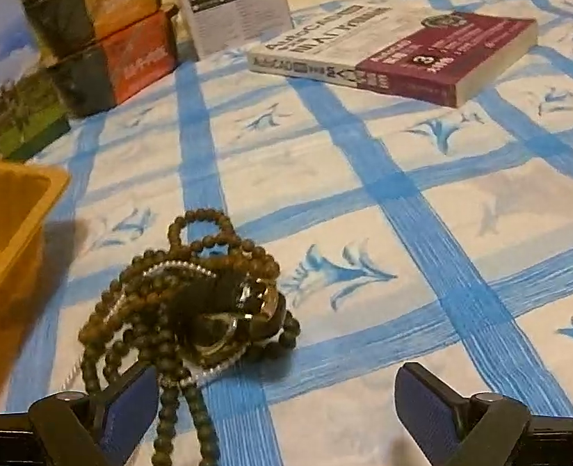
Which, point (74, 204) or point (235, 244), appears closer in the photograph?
point (235, 244)

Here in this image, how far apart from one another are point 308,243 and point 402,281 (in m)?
0.064

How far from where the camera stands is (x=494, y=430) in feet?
0.258

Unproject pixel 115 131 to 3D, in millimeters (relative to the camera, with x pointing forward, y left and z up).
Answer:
(507, 176, 105)

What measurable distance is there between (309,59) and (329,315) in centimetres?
31.6

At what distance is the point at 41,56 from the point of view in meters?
0.531

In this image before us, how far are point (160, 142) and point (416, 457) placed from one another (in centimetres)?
36.5

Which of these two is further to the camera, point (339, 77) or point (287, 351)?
point (339, 77)

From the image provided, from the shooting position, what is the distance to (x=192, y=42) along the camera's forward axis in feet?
2.054

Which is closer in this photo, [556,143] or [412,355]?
[412,355]

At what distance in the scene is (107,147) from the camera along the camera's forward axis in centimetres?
47.8

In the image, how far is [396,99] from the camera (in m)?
0.415

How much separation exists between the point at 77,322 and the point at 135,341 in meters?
0.057

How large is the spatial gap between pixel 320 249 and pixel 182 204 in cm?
11.9

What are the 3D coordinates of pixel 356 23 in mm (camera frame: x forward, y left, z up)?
(550, -79, 236)

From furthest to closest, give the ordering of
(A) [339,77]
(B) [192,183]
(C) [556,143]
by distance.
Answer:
1. (A) [339,77]
2. (B) [192,183]
3. (C) [556,143]

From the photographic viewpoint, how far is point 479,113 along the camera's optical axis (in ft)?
1.191

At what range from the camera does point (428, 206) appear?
292 millimetres

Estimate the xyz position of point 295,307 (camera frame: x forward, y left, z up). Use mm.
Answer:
(254, -4, -37)

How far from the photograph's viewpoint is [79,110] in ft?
1.880

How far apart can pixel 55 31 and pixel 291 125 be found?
31.8cm

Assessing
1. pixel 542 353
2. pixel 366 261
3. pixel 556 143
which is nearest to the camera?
pixel 542 353

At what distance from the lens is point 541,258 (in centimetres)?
23.7
